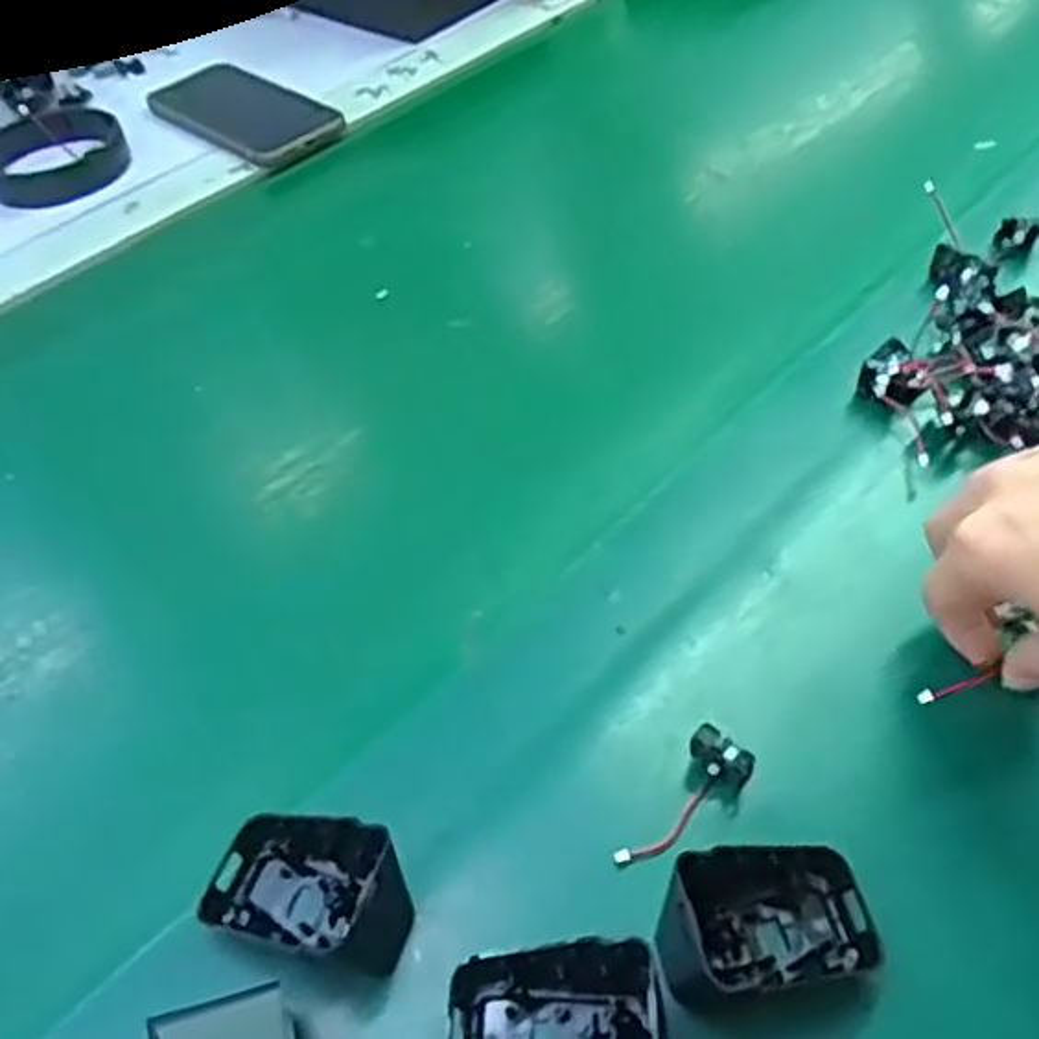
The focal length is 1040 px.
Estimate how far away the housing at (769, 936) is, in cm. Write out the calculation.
Opposite edges: (655, 932), (878, 933)
Real size parallel to the image plane ~ 7.3 cm
Size in the image = sqrt((878 - 655)**2 + (933 - 932)**2) = 223 px
Depth = focal length * real size / size in the image = 1040 * 7.3 / 223 = 34.0 cm
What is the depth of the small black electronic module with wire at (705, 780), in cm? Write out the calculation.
Opposite edges: (715, 725), (619, 868)
Real size parallel to the image plane ~ 6.3 cm
Size in the image = sqrt((715 - 619)**2 + (868 - 725)**2) = 172 px
Depth = focal length * real size / size in the image = 1040 * 6.3 / 172 = 38.1 cm
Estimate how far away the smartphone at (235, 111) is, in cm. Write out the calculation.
Opposite edges: (147, 98), (345, 127)
Real size parallel to the image plane ~ 15.0 cm
Size in the image = sqrt((345 - 147)**2 + (127 - 98)**2) = 200 px
Depth = focal length * real size / size in the image = 1040 * 15.0 / 200 = 78.0 cm
